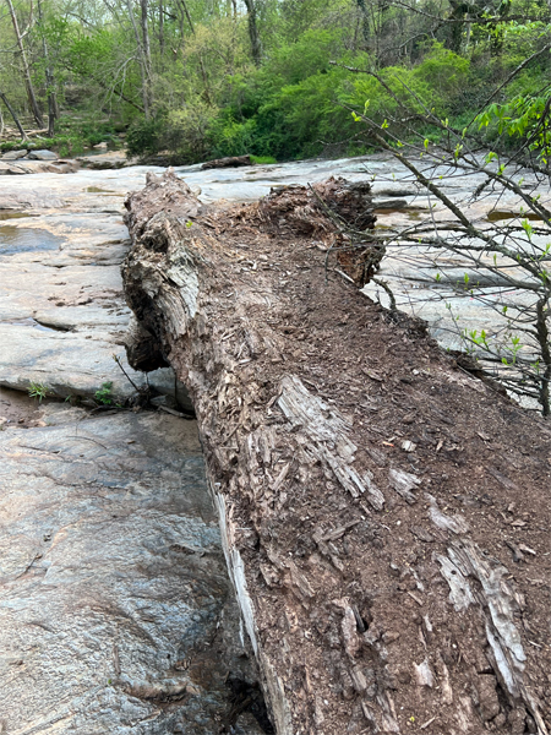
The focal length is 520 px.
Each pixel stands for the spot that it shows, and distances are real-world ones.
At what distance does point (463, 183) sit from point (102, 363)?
9.48 meters

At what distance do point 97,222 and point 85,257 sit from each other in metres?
2.33

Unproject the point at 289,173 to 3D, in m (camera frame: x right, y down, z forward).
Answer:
(0.37, -5.07, 13.56)

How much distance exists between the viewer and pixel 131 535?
249 cm

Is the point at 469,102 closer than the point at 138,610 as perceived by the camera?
No

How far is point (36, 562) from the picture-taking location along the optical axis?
7.57 feet

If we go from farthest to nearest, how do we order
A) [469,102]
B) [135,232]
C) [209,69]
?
[209,69] > [469,102] > [135,232]

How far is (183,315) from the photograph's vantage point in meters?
2.93

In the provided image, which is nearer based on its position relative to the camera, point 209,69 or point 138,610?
point 138,610

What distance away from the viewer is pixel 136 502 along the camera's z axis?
2770mm

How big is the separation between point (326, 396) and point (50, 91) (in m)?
28.6

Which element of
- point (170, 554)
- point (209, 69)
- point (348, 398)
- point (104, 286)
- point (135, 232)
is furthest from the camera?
point (209, 69)

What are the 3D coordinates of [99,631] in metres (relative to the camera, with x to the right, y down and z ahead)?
(-0.65, 0.98, 1.93)

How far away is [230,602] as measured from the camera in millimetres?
2146

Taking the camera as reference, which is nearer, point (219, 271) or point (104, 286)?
point (219, 271)

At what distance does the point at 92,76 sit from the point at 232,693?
1122 inches

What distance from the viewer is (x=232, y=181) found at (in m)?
13.0

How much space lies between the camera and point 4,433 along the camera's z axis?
3.45m

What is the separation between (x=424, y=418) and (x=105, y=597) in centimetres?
145

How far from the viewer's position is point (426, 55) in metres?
16.6

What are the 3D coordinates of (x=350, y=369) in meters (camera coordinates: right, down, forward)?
(0.32, 0.01, 2.22)

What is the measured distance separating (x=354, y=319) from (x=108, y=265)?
5412 millimetres

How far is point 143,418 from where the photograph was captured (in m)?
3.69
